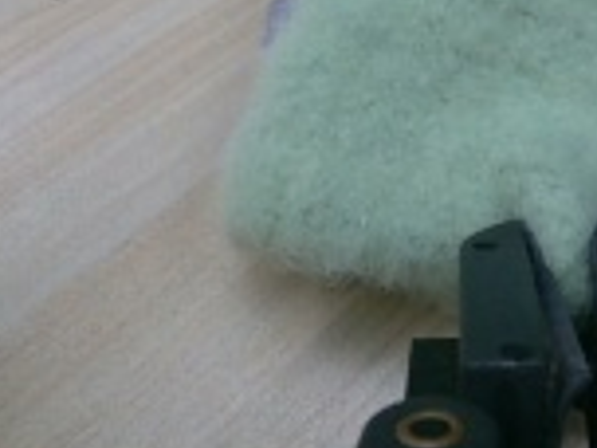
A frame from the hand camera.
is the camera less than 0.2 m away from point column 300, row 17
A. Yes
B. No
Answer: A
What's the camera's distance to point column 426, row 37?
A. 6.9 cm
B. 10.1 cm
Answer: B
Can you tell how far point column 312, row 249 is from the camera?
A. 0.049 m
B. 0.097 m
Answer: B
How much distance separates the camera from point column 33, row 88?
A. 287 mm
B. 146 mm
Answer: B
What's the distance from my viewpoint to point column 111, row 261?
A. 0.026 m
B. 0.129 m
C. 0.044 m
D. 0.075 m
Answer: B
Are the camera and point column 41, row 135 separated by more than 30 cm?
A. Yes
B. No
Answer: B
